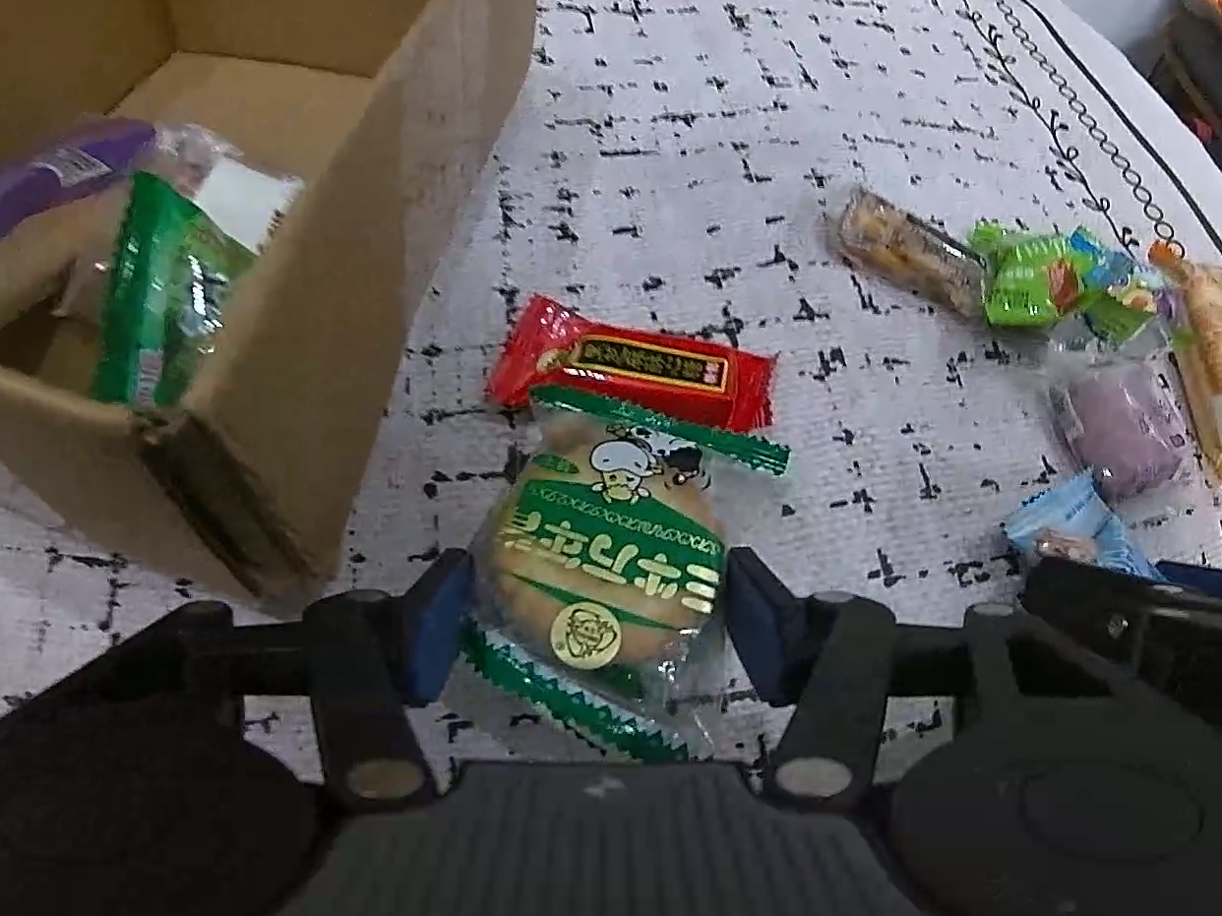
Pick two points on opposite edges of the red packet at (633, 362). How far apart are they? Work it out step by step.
Actual span ≈ 7.0 cm
Edges: (503, 350), (772, 376)
Apparent span = √((772 − 503)² + (376 − 350)²) = 270 px
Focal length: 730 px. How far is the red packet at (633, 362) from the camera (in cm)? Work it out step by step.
Distance from the camera = focal length × actual span / apparent span = 730 × 7.0 / 270 = 18.9 cm
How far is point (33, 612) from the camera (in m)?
0.139
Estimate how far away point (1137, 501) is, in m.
0.180
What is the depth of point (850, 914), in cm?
4.2
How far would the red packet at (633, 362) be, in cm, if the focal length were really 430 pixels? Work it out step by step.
Distance from the camera = focal length × actual span / apparent span = 430 × 7.0 / 270 = 11.1 cm
